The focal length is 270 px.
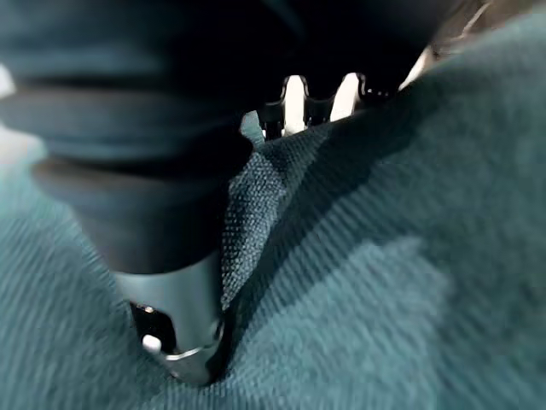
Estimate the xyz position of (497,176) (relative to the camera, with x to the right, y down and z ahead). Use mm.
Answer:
(66, -12, 75)

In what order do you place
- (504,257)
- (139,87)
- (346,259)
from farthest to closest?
(346,259) > (504,257) > (139,87)

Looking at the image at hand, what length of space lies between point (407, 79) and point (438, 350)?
3.60 inches

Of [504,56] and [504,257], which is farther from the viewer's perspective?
[504,56]

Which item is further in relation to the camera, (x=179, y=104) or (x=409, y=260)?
(x=409, y=260)

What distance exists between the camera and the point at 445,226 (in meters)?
0.076

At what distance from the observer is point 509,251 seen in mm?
64

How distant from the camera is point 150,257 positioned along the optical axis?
0.207ft

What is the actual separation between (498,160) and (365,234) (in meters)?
0.042

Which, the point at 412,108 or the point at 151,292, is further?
the point at 412,108

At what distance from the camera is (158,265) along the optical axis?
0.213ft

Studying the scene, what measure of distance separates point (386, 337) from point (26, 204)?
4.47 inches

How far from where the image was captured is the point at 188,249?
6.5 cm

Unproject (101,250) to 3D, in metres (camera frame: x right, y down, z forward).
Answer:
(-0.038, 0.008, 0.064)

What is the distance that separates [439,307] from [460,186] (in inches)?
1.44

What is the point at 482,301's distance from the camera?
0.204 feet

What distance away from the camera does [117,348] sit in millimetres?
70

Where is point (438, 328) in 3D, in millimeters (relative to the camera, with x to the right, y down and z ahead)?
(42, 26, 65)

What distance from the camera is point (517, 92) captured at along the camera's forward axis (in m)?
0.082

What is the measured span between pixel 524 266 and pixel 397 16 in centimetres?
7.0

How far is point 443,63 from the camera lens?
0.346ft

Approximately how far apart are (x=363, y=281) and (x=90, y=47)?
0.268 ft

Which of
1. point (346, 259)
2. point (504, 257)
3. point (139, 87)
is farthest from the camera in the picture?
point (346, 259)
